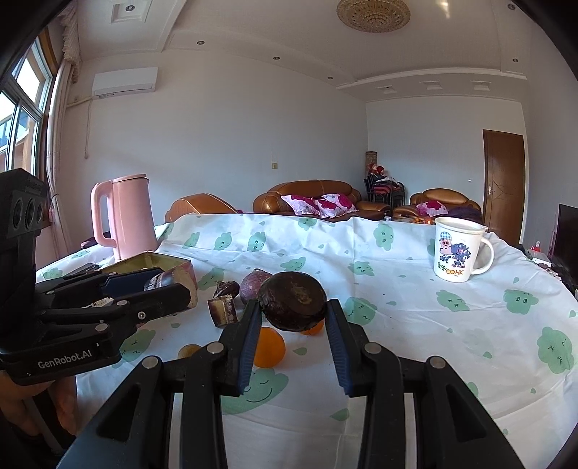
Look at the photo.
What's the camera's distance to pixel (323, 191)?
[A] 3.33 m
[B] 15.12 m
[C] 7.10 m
A
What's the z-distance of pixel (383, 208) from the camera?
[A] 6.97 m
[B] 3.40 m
B
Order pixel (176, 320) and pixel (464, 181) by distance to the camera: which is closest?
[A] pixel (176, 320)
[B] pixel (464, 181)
A
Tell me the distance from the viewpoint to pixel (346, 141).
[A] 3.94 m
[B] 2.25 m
A
